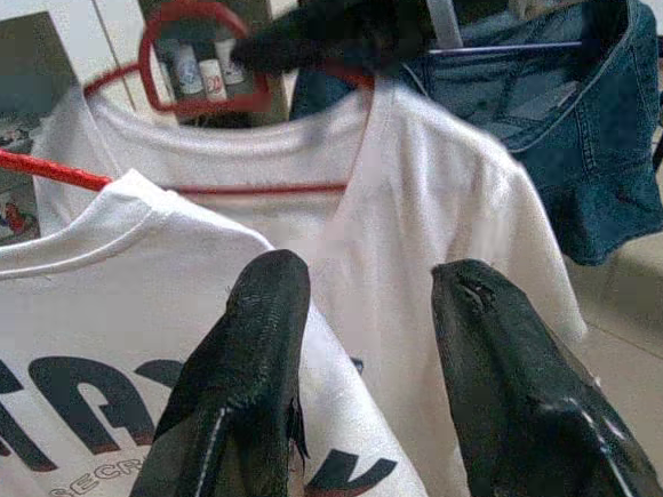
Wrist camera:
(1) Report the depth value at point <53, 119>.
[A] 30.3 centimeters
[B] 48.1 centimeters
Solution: A
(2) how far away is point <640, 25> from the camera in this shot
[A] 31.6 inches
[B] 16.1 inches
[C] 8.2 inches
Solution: B
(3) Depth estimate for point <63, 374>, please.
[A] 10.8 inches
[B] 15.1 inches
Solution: A
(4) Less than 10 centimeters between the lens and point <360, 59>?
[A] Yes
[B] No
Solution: B
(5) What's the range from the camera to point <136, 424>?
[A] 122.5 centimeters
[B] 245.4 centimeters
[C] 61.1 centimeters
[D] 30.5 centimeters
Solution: D
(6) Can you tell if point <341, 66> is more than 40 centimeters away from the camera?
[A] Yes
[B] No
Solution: B
